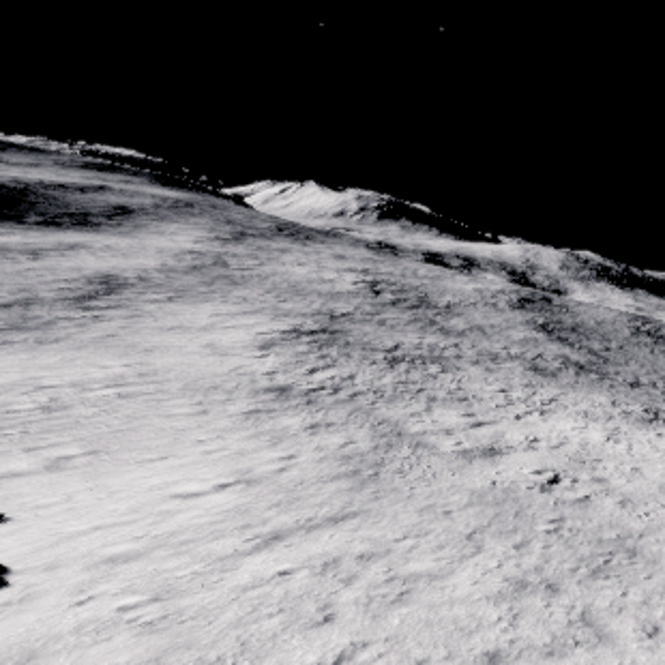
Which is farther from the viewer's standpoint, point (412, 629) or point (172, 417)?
point (172, 417)

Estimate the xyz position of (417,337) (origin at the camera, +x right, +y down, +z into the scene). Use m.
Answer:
(7.47, 0.61, 58.34)

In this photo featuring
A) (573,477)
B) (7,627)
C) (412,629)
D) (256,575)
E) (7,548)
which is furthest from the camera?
(573,477)

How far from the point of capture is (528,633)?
997 centimetres

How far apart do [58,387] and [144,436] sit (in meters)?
10.8

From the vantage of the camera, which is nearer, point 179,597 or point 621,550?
point 179,597

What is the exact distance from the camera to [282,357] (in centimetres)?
4501

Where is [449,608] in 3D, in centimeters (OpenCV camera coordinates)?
(195, 459, 1093)

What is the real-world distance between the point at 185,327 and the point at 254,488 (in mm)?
34414

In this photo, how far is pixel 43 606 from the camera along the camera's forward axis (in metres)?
12.0

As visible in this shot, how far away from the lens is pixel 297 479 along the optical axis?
1976cm

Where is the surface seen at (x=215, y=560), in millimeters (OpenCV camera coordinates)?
(-2153, 4438, 13546)

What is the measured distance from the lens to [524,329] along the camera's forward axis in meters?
71.5

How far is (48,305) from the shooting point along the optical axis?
54.9 metres

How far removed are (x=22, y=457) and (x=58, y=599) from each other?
1236cm

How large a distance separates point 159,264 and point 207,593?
69.0 m

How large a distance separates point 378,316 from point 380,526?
5122 cm

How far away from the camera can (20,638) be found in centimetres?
1088

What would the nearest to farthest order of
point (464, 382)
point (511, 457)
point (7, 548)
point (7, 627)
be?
point (7, 627) < point (7, 548) < point (511, 457) < point (464, 382)

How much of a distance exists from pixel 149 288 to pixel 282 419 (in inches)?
1544

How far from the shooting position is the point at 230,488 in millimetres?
19077

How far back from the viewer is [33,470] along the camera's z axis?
21868mm

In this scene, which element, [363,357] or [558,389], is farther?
[363,357]
